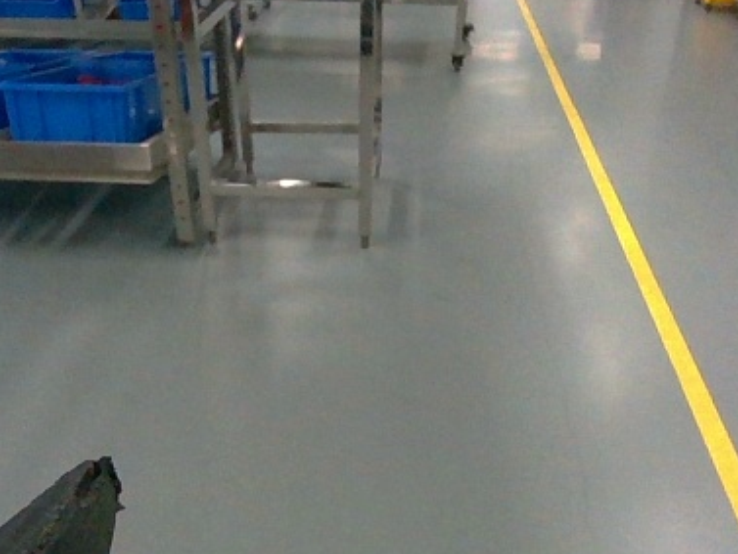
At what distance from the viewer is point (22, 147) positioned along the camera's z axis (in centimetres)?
208.4

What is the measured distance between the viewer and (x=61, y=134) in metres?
2.097

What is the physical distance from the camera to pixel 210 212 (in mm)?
2358

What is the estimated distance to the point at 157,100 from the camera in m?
2.280

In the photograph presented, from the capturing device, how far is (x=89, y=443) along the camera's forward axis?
1584 millimetres
